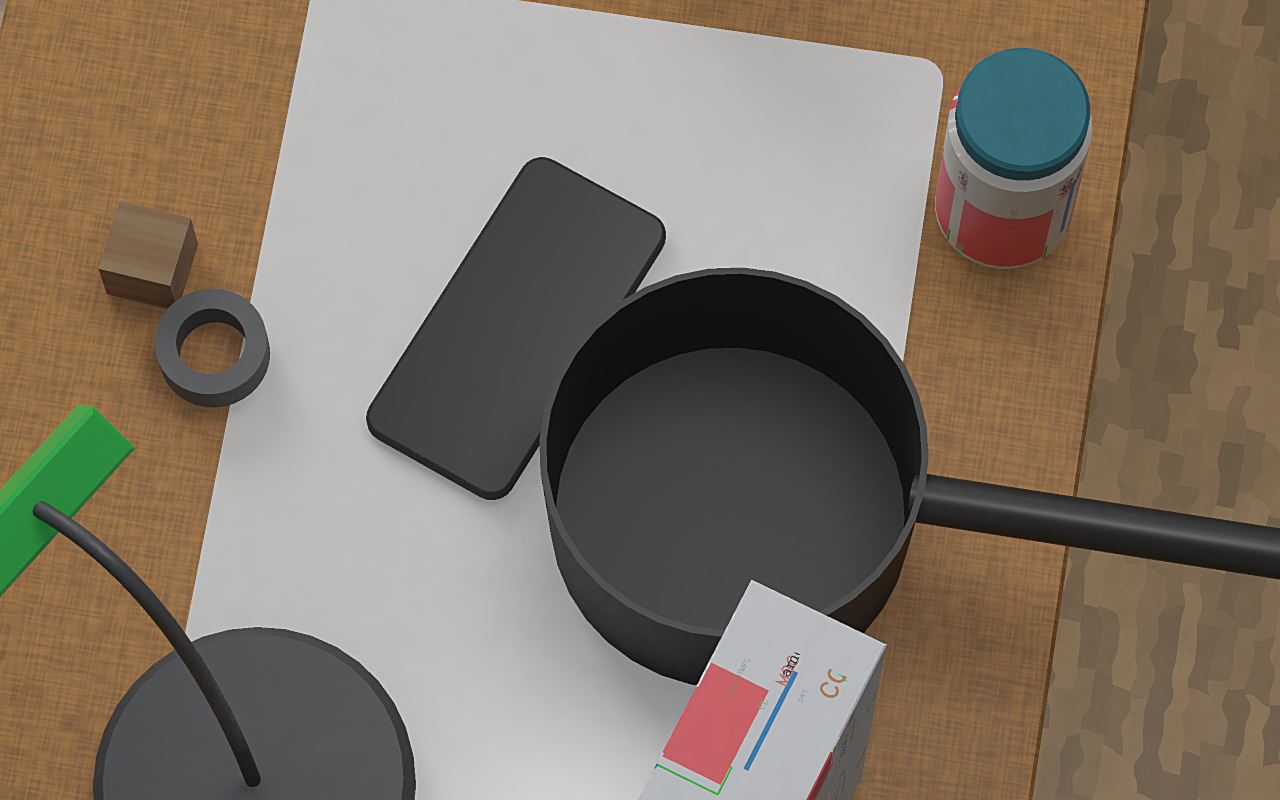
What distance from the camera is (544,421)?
1.91 m

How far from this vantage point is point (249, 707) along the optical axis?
1.95 metres

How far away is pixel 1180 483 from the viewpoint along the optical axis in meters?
2.85

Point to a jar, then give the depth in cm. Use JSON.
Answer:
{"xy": [1013, 158], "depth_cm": 192.3}

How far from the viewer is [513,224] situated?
6.679ft

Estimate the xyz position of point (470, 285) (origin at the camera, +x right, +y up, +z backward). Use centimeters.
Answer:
(-7.9, 5.3, -202.6)

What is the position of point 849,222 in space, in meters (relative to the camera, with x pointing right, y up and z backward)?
(0.098, 0.083, -2.045)

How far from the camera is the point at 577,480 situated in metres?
2.00

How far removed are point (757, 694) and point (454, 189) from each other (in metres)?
0.40

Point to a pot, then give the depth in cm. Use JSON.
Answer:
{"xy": [778, 470], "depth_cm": 200.1}

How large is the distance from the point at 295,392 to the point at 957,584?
317mm

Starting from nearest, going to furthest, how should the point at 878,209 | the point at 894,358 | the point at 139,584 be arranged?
the point at 139,584 < the point at 894,358 < the point at 878,209

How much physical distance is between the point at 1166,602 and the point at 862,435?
856 millimetres

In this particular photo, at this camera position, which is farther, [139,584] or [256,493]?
[256,493]

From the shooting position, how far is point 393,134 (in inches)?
81.08

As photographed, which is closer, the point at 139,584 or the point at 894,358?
the point at 139,584

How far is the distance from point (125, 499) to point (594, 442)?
21.6cm

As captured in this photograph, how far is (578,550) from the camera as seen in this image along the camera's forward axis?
198.9 centimetres

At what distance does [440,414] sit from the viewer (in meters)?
2.01
